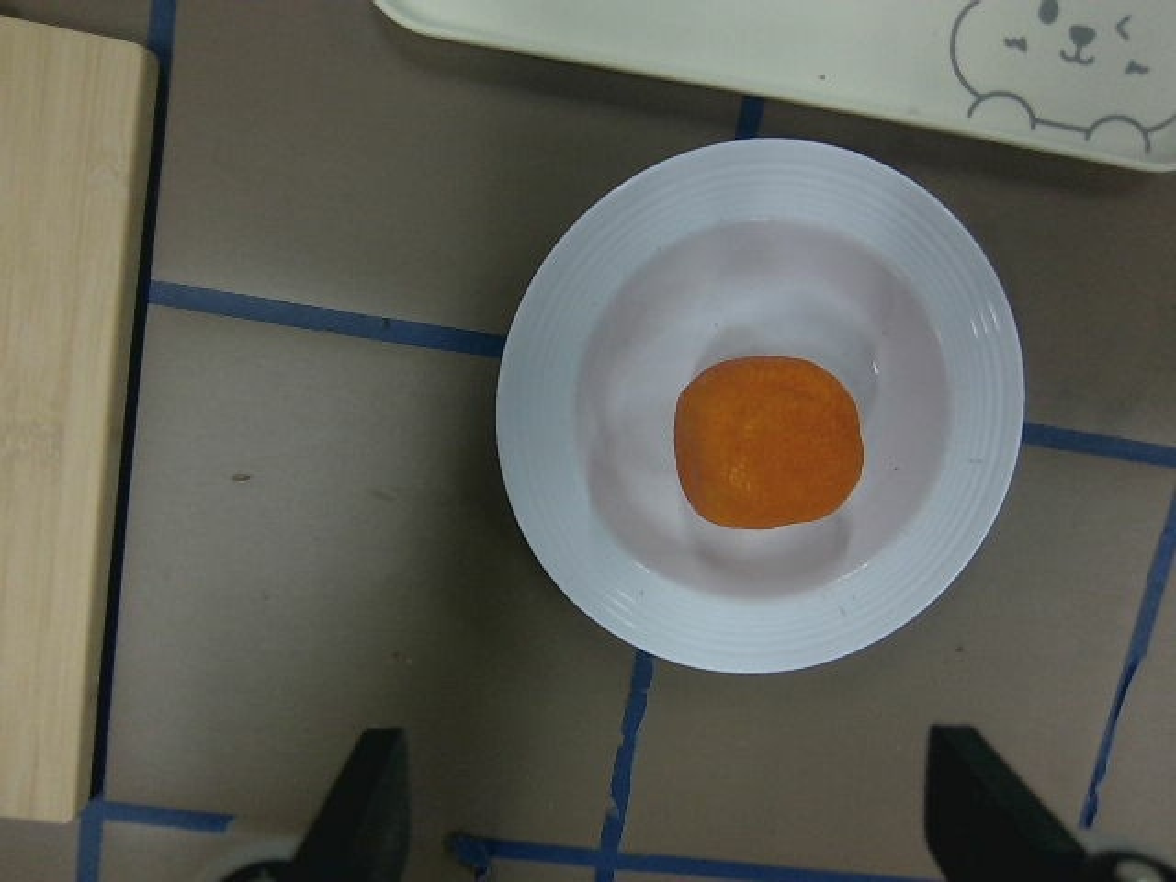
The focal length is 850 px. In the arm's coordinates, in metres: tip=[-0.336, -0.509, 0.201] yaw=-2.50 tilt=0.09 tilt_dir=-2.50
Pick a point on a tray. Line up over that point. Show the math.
Tray: at (1072, 78)
Going straight down, the gripper lands at: (582, 529)
Offset right in the picture ≈ 0.220 m
Offset up in the picture ≈ 0.189 m
Picture right, in the arm's axes = (cos(yaw), sin(yaw)) = (cos(-2.50), sin(-2.50)) = (-0.801, -0.598)
Picture up, in the arm's axes = (-sin(yaw), cos(yaw)) = (0.598, -0.801)
Move = offset right · picture right + offset up · picture up = 0.220 · (-0.801, -0.598) + 0.189 · (0.598, -0.801) = (-0.063, -0.283) m
Goal = tip + move = (-0.336, -0.509) + (-0.063, -0.283) = (-0.399, -0.792) m
Length of the move = √((-0.063)² + (-0.283)²) = 0.290 m
Lined up to begin with (within 0.02 m)? 0.290 ≥ 0.02, so no
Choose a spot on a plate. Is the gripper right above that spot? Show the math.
Plate: at (765, 247)
Going straight down, the gripper lands at: (582, 529)
Offset right in the picture ≈ 0.079 m
Offset up in the picture ≈ 0.116 m
Picture right, in the arm's axes = (cos(yaw), sin(yaw)) = (cos(-2.50), sin(-2.50)) = (-0.801, -0.598)
Picture up, in the arm's axes = (-sin(yaw), cos(yaw)) = (0.598, -0.801)
Move = offset right · picture right + offset up · picture up = 0.079 · (-0.801, -0.598) + 0.116 · (0.598, -0.801) = (0.006, -0.140) m
Goal = tip + move = (-0.336, -0.509) + (0.006, -0.140) = (-0.330, -0.649) m
Length of the move = √(0.006² + (-0.140)²) = 0.140 m
Lined up (within 0.02 m)? 0.140 ≥ 0.02, so no
